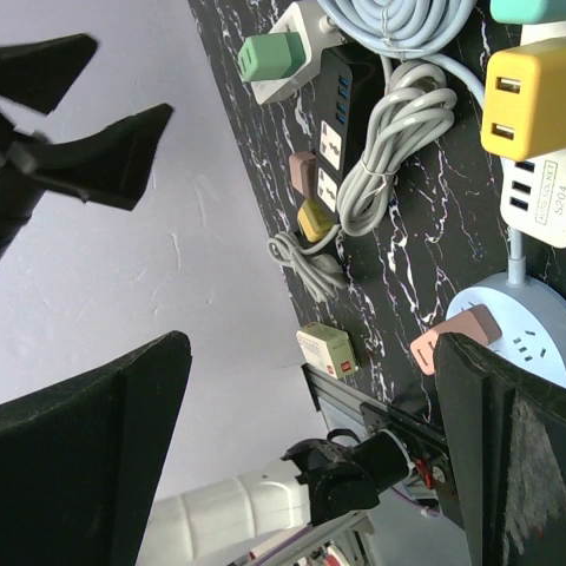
<question>Pulled directly away from the camera, would the yellow adapter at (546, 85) lead the way ahead of the green plug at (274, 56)?</question>
<answer>no</answer>
<question>The yellow adapter should sit in the middle of the final image. Trimming is not allowed, only adding canvas: which side, right or left?</question>
<answer>right</answer>
<question>To swap the green plug and the yellow adapter, which way should someone at the camera slide the yellow adapter, left or right?</question>
<answer>left</answer>
<question>If a sensor reports each object's distance from the lens in meters, which reading would be higher, the yellow adapter or the green plug?</question>
<answer>the green plug</answer>
